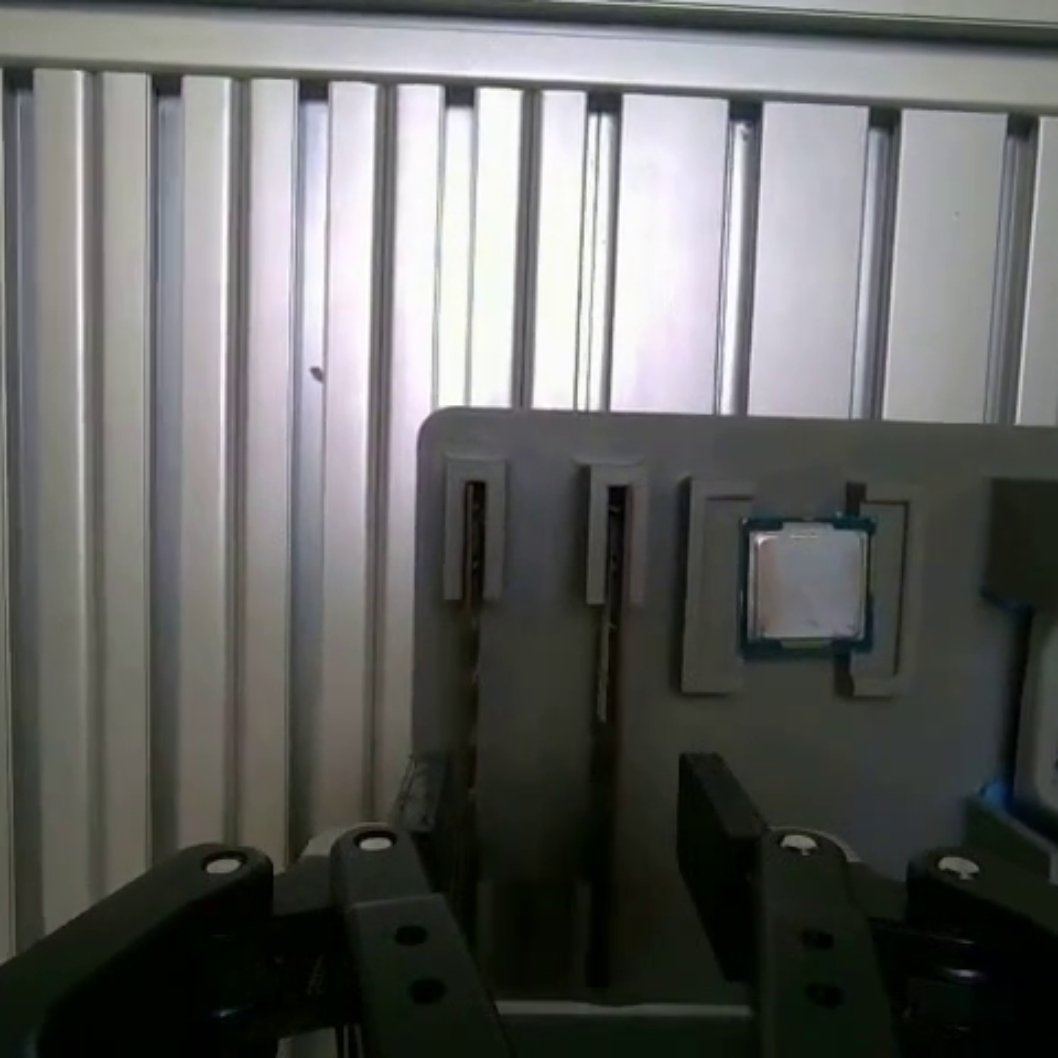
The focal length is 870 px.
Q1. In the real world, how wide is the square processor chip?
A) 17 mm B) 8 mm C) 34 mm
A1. C)

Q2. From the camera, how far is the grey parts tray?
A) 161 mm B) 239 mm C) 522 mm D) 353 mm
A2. B)

